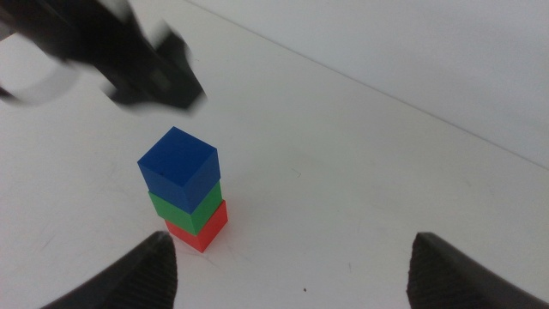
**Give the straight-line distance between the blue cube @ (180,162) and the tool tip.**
Something like 24.8cm.

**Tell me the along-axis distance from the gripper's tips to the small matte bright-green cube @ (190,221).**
The small matte bright-green cube @ (190,221): 24.0cm.

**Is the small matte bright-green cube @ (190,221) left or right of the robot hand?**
From what I can see, left.

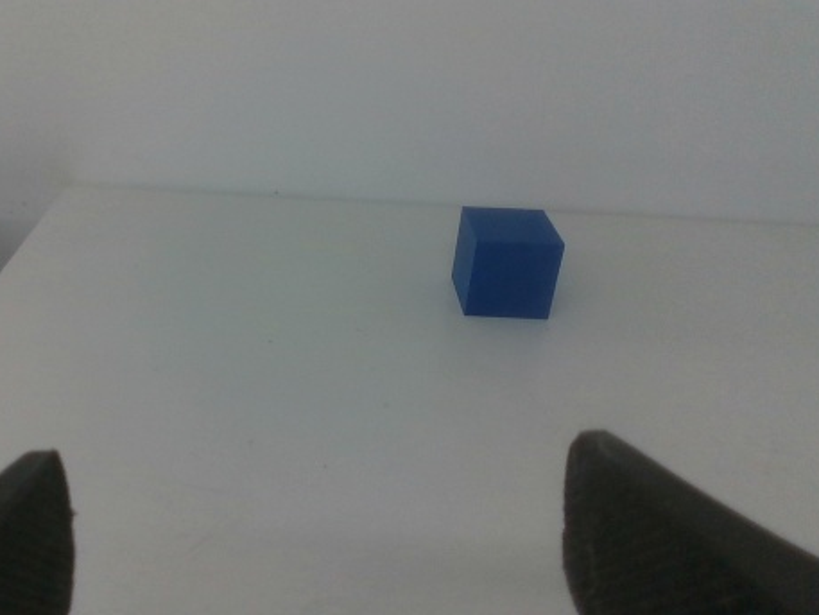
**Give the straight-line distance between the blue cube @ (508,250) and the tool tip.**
Something like 36.6cm.

